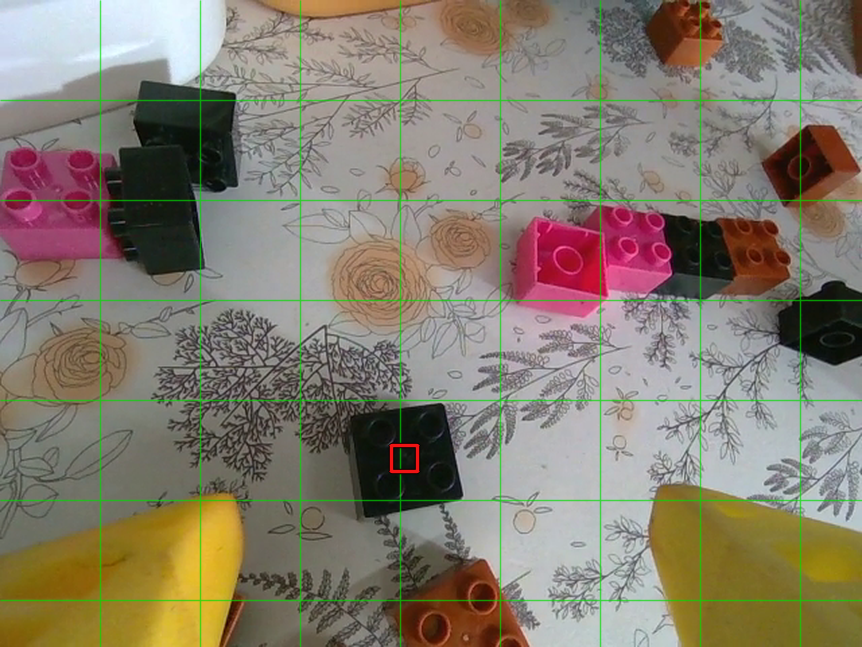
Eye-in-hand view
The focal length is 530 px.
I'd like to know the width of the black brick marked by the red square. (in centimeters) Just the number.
3.2

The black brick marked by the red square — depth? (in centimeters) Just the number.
16.3

